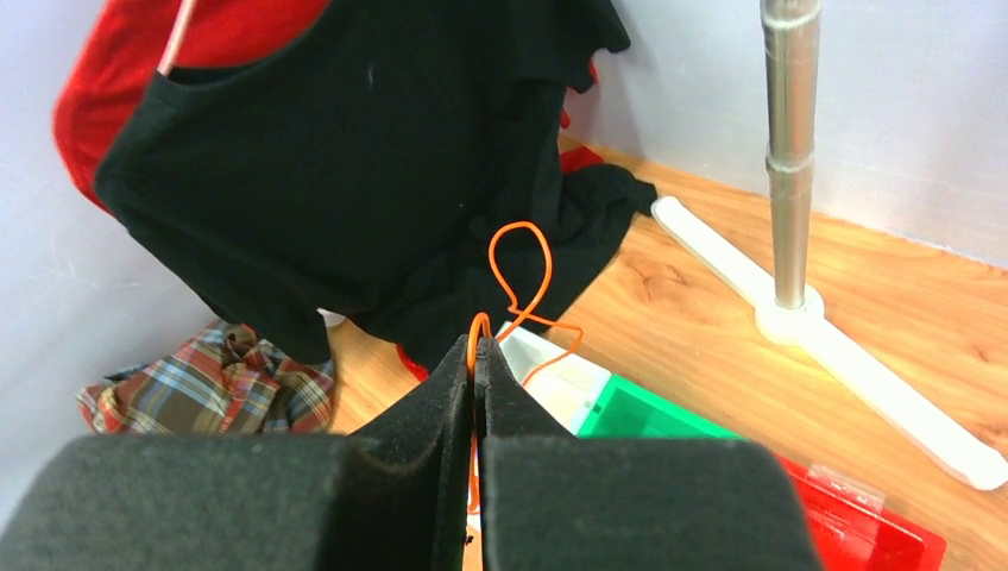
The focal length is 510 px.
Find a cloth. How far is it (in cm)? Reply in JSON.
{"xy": [225, 387], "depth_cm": 57.1}
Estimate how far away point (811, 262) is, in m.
0.517
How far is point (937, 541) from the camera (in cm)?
32.1
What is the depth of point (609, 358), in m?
0.542
